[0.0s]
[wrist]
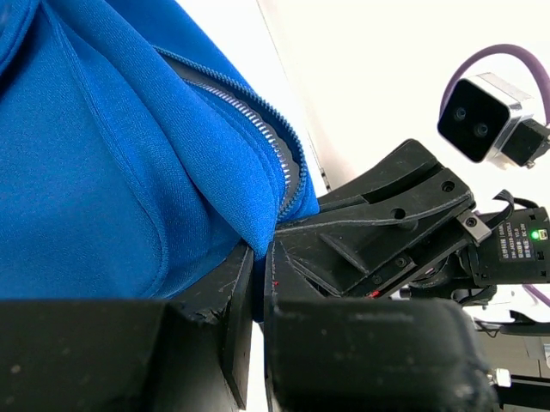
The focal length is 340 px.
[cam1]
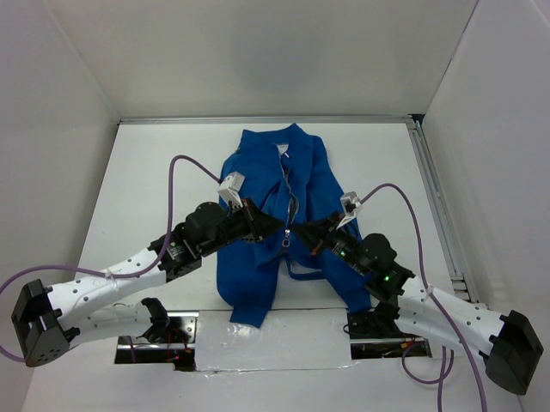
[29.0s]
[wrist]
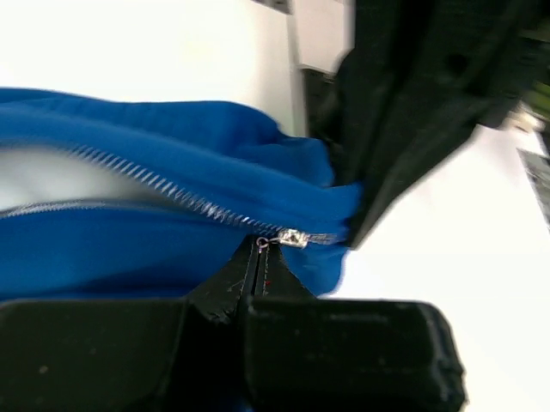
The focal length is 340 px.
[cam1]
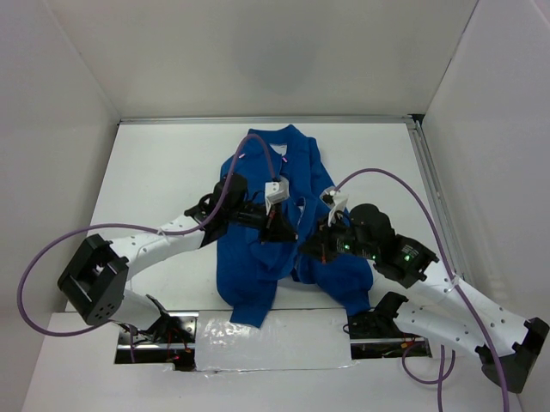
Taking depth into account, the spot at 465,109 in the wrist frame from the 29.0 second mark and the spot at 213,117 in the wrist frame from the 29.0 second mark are 27.7 cm apart.
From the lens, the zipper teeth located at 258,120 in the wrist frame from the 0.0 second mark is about 13.9 cm away.
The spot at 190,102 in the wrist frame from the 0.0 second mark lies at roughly 11.7 cm from the camera.
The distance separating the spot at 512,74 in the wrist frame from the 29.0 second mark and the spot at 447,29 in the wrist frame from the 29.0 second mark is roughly 4.5 cm.
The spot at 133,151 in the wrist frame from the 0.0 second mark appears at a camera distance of 11.6 cm.
